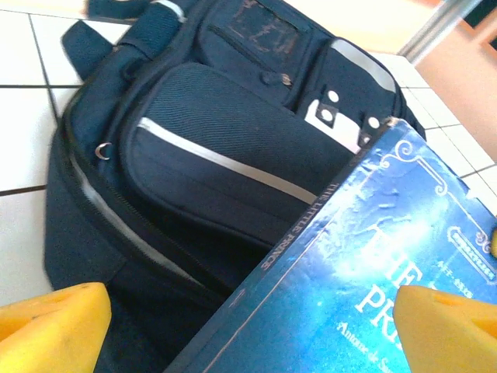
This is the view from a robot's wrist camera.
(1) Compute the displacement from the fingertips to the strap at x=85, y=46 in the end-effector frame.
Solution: Left: 15.8 cm, then up: 6.5 cm, then forward: 25.2 cm.
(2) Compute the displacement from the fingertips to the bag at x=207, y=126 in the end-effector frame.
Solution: Left: 3.3 cm, then up: 0.9 cm, then forward: 16.7 cm.
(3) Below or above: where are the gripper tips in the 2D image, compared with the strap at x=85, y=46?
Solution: Below.
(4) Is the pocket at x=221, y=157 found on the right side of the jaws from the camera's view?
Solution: No.
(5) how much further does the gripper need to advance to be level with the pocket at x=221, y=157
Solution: Around 14.7 cm.
